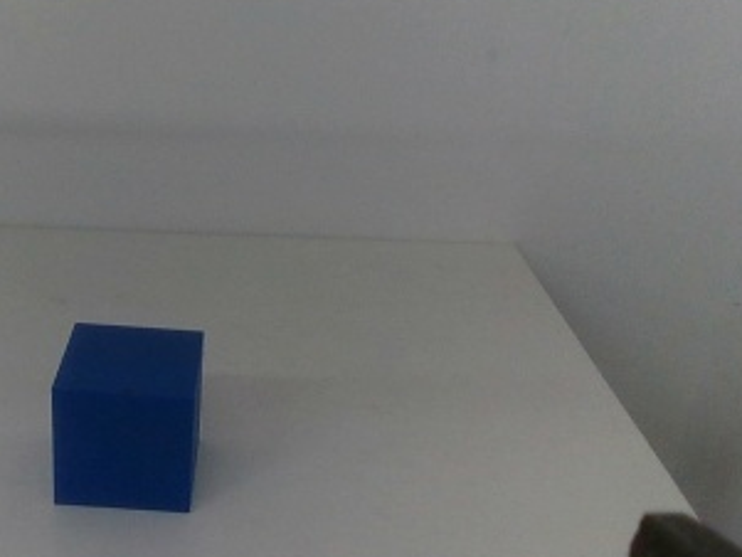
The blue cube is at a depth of 39.7 cm.
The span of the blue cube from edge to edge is 5.2 cm.
